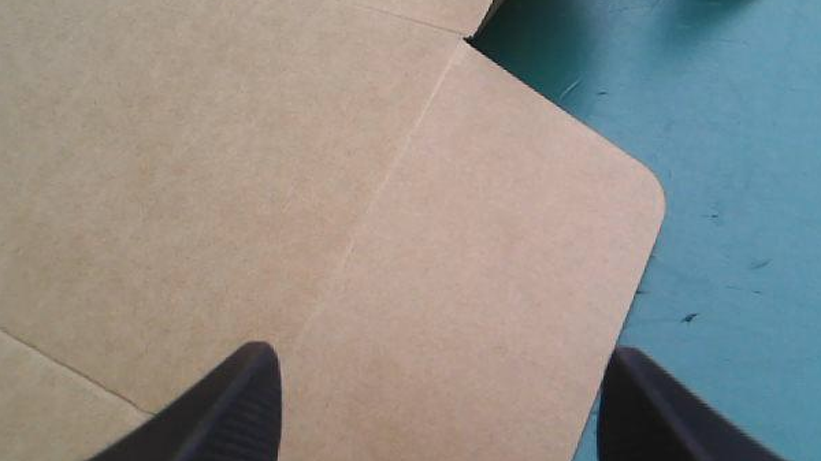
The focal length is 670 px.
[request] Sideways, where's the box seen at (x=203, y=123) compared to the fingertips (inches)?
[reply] left: 4.0
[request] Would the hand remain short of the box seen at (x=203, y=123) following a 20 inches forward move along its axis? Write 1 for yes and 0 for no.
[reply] 0
